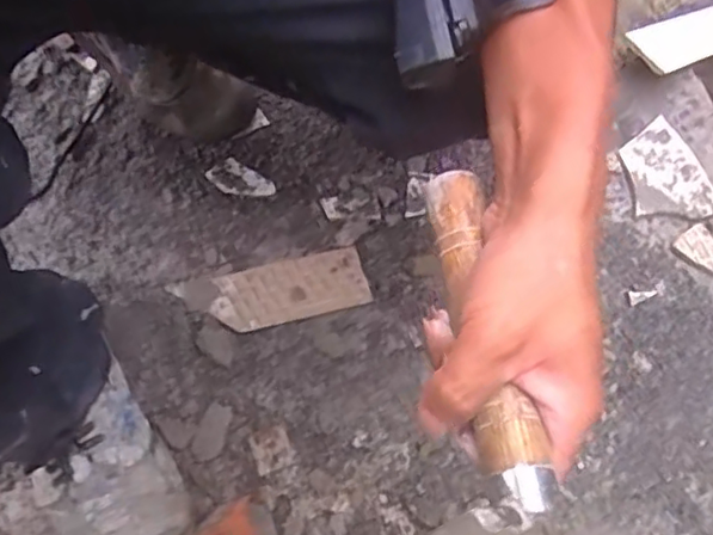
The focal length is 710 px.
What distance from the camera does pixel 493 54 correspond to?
1.090 ft

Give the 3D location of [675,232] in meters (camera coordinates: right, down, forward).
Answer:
(0.305, -0.034, 0.681)

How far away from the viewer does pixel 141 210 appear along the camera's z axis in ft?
2.222

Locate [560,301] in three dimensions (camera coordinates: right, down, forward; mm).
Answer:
(83, 14, 290)

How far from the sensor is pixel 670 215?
2.263ft

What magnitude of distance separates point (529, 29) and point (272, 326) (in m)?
0.387

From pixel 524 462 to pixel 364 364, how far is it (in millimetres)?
343

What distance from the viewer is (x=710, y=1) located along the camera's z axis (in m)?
1.003

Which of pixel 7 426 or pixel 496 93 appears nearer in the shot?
pixel 496 93

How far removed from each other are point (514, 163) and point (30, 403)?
1.008 feet

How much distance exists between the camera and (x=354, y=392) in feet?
2.024

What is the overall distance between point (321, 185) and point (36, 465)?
0.347 meters

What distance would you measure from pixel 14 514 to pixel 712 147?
2.408 feet

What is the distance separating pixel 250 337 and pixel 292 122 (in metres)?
0.226

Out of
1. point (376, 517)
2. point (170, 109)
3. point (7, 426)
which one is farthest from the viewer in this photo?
point (170, 109)

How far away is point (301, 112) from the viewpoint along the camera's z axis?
2.372 ft

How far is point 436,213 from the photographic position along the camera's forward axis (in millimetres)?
348

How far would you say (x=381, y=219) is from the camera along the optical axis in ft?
2.214

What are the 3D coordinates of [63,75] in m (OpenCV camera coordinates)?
(-0.303, -0.199, 0.738)

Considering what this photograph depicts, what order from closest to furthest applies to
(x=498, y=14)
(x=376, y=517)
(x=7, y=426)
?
(x=498, y=14), (x=7, y=426), (x=376, y=517)

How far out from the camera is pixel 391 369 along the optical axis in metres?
0.623

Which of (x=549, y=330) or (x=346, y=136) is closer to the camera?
(x=549, y=330)
